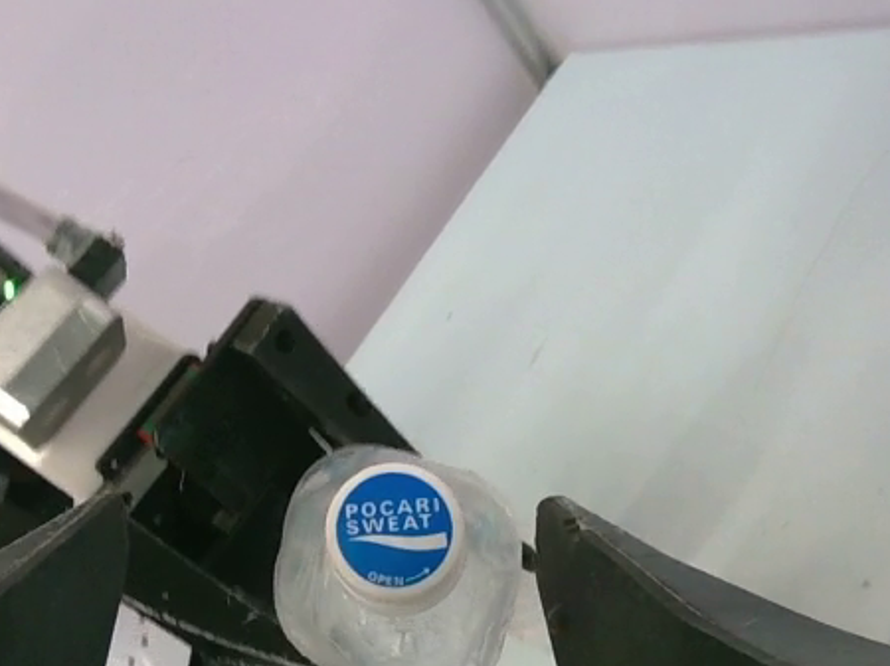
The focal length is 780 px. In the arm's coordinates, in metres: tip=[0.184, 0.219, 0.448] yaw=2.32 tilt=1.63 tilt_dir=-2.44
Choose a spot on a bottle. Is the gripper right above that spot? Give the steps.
Bottle: pixel (398, 576)
Spot straight below the gripper: (378, 547)
Error right in the picture ~ 0.001 m
Error up in the picture ~ -0.005 m
Picture right, in the arm's axes = (cos(yaw), sin(yaw)) = (cos(2.32), sin(2.32)) = (-0.681, 0.732)
Picture up, in the arm's axes = (-sin(yaw), cos(yaw)) = (-0.732, -0.681)
Move = error right * picture right + error up * picture up = 0.001 * (-0.681, 0.732) + (-0.005) * (-0.732, -0.681) = (0.003, 0.004) m
Target = tip + move = (0.184, 0.219) + (0.003, 0.004) = (0.187, 0.223) m
Length of the move = sqrt(0.003**2 + 0.004**2) = 0.005 m
Lined up (within 0.02 m)? 0.005 < 0.02, so yes
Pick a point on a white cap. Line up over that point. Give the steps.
White cap: pixel (394, 518)
Spot straight below the gripper: (378, 547)
Error right in the picture ~ 0.004 m
Error up in the picture ~ 0.004 m
Picture right, in the arm's axes = (cos(yaw), sin(yaw)) = (cos(2.32), sin(2.32)) = (-0.681, 0.732)
Picture up, in the arm's axes = (-sin(yaw), cos(yaw)) = (-0.732, -0.681)
Move = error right * picture right + error up * picture up = 0.004 * (-0.681, 0.732) + 0.004 * (-0.732, -0.681) = (-0.006, 0.000) m
Target = tip + move = (0.184, 0.219) + (-0.006, 0.000) = (0.178, 0.219) m
Length of the move = sqrt((-0.006)**2 + 0.000**2) = 0.006 m
Lined up to begin with (within 0.02 m)? 0.006 < 0.02, so yes
